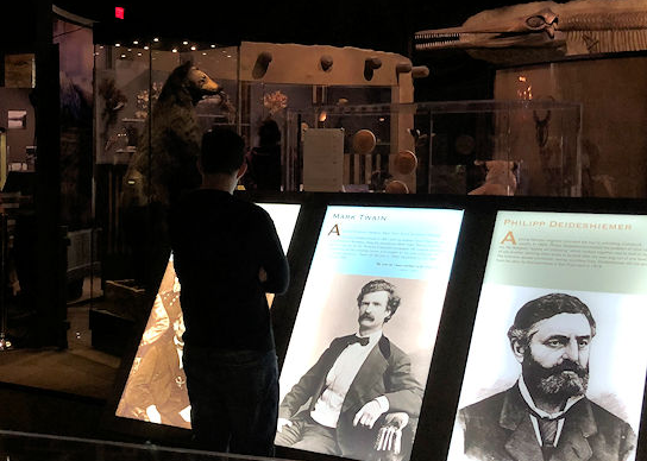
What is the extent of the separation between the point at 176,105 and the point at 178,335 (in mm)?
2276

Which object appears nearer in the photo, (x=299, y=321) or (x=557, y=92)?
(x=299, y=321)

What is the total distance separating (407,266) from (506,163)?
0.98 metres

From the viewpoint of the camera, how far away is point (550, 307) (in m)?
2.88

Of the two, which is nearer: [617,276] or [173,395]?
[617,276]

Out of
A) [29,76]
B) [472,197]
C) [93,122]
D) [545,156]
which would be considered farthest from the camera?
[29,76]

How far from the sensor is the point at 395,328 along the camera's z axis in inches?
123

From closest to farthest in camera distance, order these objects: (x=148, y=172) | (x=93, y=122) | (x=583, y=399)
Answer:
(x=583, y=399)
(x=148, y=172)
(x=93, y=122)

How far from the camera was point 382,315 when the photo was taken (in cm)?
318

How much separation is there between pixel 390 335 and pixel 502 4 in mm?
9225

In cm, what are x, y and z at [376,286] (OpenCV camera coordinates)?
(18, 20, 324)

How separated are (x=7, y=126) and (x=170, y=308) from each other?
357 inches

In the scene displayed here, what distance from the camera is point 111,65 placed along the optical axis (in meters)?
8.75

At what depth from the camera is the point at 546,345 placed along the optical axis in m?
2.84

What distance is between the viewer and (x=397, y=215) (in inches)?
132

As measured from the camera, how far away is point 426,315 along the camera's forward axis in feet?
10.2

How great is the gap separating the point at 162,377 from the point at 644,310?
1818 mm

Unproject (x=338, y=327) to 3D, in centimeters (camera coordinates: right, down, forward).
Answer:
(5, 34, 325)

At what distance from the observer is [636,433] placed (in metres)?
2.64

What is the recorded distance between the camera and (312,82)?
6.45 m

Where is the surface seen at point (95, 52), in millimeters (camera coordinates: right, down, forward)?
(-2309, -1805, 9137)

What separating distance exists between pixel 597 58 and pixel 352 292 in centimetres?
164
